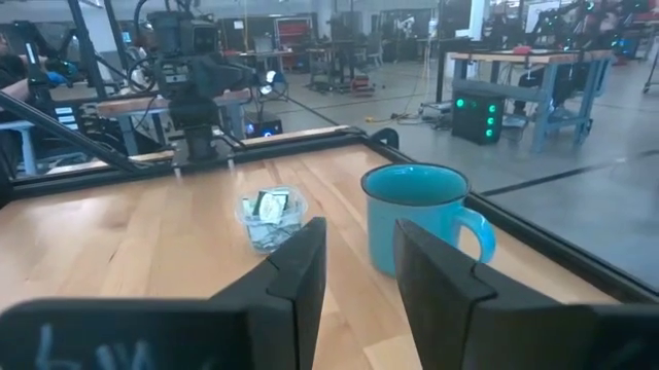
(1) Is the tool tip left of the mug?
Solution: yes
